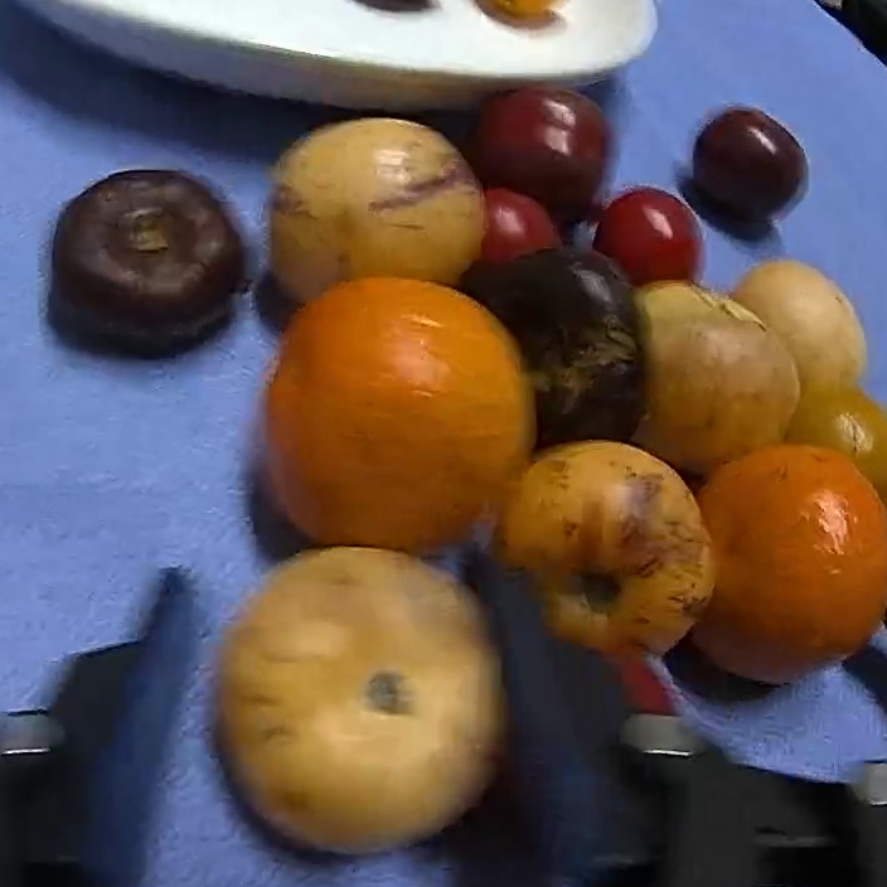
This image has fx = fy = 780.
Depth comparison of the tan round fruit at (364, 702) and the dark fruit at (148, 253): the farther is the dark fruit.
The physical width of the dark fruit at (148, 253) comes out to 0.039 metres.
Straight-line distance, the white plate at (246, 8) to the red tomato at (652, 229): 0.152 metres.
The straight-line distance between the dark fruit at (148, 253) and the tan round fruit at (364, 702) is 0.095 metres.
